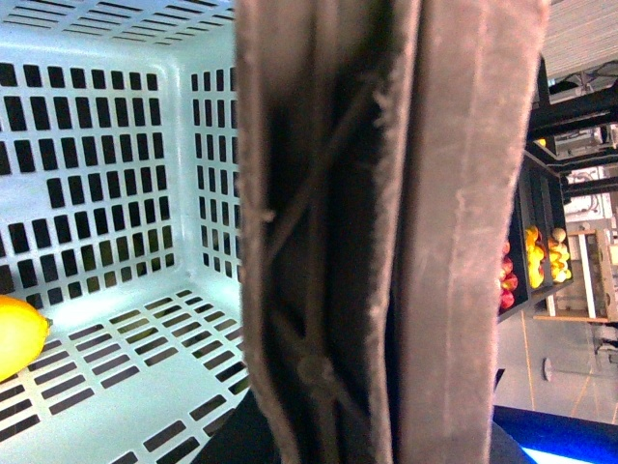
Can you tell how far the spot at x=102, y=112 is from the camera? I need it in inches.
Approx. 11 in

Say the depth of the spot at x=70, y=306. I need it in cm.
Approx. 30 cm

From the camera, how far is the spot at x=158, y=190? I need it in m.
Approx. 0.33 m

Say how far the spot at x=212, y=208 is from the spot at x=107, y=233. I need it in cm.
Approx. 9 cm

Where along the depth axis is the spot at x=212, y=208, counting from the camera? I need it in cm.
Approx. 33 cm

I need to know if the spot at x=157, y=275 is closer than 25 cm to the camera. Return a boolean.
False

